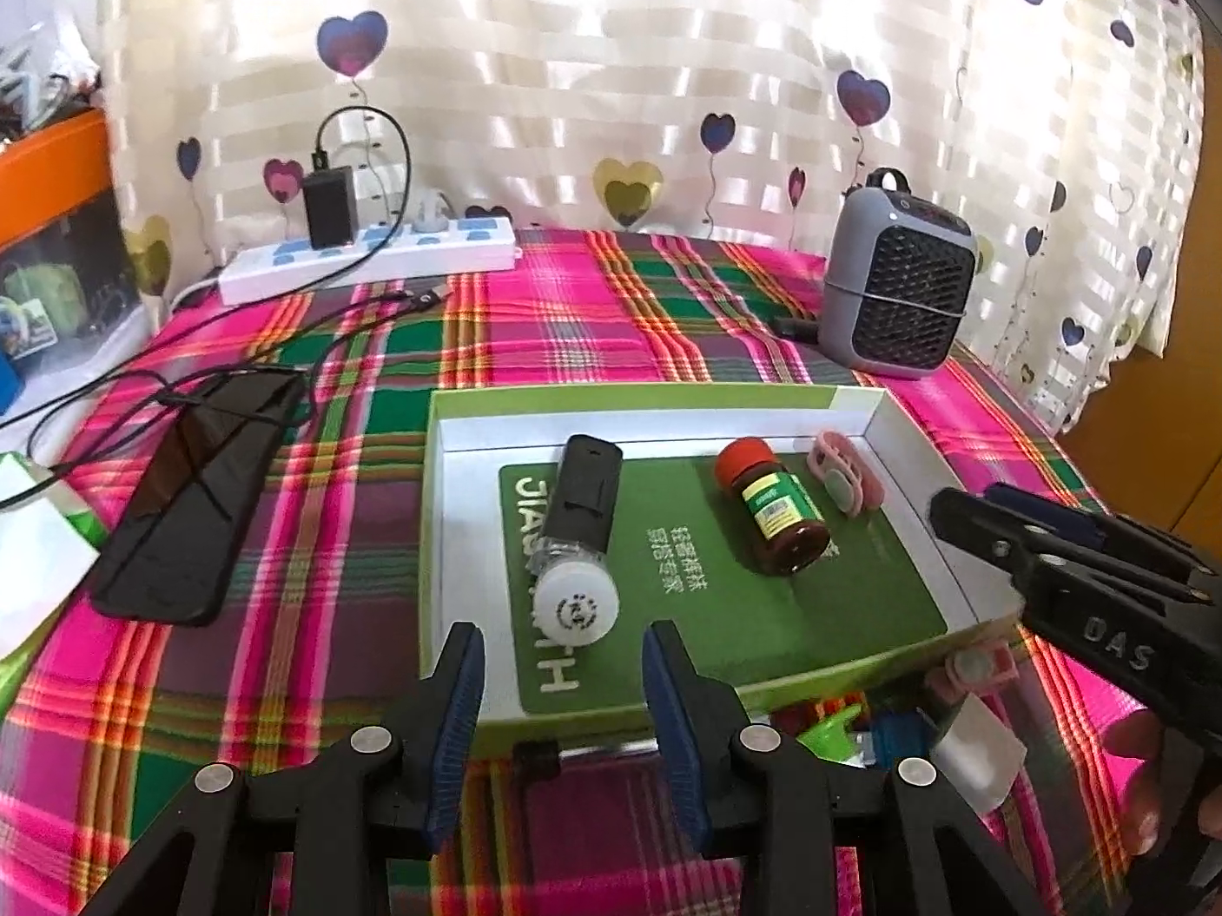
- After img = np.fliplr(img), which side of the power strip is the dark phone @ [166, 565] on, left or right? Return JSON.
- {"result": "right"}
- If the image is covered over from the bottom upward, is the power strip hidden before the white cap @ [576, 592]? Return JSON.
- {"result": "no"}
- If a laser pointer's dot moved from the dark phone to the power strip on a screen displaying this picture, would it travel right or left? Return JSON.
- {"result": "right"}
